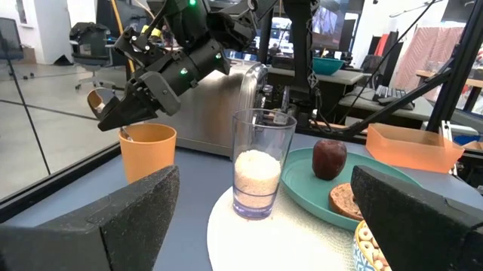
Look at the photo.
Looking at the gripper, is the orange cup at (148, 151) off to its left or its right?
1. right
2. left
2
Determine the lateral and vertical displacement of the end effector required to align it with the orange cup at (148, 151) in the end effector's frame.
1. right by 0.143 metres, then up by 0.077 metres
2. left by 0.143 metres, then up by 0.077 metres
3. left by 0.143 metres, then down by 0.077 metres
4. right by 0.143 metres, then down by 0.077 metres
3
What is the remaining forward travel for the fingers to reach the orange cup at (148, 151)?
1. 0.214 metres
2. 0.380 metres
1
